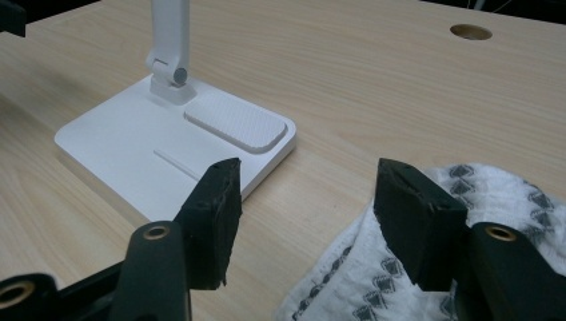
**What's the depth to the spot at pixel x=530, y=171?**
roughly 21.2 cm

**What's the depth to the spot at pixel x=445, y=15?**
roughly 41.4 cm

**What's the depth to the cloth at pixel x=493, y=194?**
roughly 14.0 cm

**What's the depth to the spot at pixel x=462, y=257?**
roughly 6.8 cm

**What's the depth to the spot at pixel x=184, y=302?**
roughly 4.7 cm

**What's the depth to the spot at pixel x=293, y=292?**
roughly 15.7 cm

